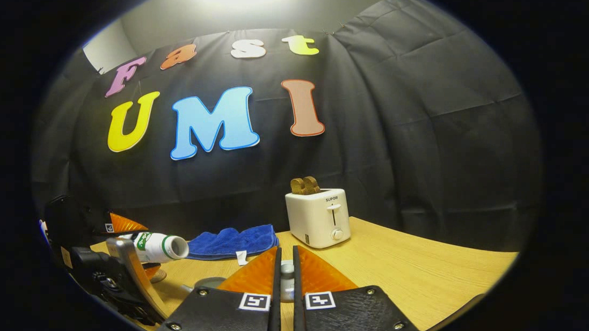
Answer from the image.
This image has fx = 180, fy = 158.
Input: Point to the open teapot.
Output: This photo doesn't show any open teapot.
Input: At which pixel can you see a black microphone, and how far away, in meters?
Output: The camera can't see the black microphone from here.
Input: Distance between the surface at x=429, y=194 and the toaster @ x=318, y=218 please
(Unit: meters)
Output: 0.405 m or so.
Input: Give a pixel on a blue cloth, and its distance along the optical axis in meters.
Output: x=232, y=241, 0.432 m
